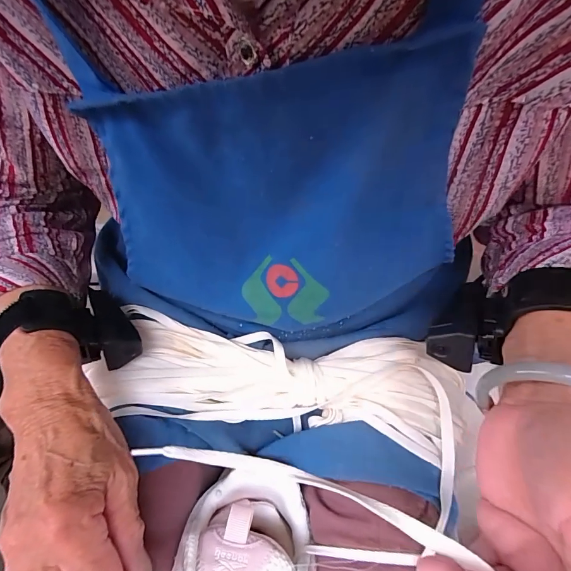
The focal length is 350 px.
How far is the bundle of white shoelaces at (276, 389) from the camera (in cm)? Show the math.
Endpoints: (85, 367), (464, 425)
Real size: about 32.6 cm
Size in pixels = sqrt((464 - 85)^2 + (425 - 367)^2) = 383 px
Depth = focal length * real size / size in pixels = 350 * 32.6 / 383 = 29.8 cm
